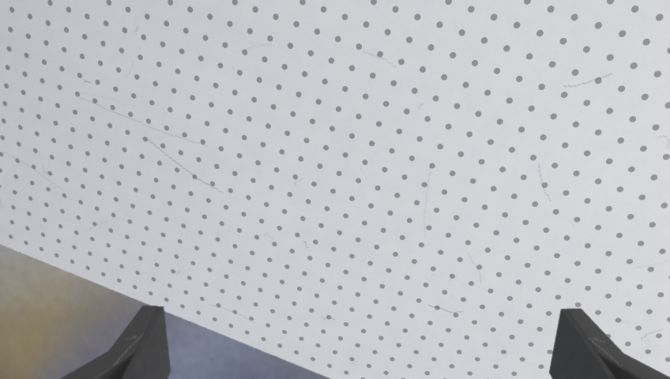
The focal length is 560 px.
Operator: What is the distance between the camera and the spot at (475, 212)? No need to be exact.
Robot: 29 centimetres.
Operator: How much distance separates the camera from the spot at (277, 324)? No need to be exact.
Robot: 34 centimetres.
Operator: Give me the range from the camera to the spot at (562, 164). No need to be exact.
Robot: 27 centimetres.
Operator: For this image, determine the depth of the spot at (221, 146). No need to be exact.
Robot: 31 centimetres.
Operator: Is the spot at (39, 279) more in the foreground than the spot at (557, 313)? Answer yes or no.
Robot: No.
